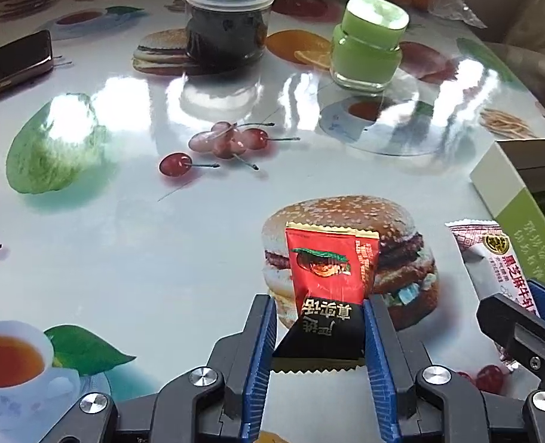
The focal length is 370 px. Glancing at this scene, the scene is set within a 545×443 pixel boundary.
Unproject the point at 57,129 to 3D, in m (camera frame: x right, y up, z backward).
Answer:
(-0.145, 0.059, -0.210)

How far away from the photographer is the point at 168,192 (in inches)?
7.64

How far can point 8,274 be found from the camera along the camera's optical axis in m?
0.154

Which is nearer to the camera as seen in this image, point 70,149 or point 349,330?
point 349,330

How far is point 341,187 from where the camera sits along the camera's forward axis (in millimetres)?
210

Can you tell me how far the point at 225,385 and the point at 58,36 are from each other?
13.80 inches

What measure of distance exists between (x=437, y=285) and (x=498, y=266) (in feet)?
0.156

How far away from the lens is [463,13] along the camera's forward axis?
34.6 cm

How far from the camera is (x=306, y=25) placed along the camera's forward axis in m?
0.325

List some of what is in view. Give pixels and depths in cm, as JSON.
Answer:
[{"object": "red-and-black snack packet", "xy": [330, 290], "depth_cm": 12.0}, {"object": "counter", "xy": [126, 218], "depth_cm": 18.1}]

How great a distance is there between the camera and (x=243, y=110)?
0.780 ft

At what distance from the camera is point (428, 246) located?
194mm

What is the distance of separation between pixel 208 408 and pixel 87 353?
3.76 inches

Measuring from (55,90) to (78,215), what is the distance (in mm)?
124

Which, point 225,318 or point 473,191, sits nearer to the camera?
point 225,318

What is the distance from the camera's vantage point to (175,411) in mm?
70

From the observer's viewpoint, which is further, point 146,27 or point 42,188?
point 146,27

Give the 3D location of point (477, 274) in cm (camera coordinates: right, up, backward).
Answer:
(8.6, -2.3, -13.8)
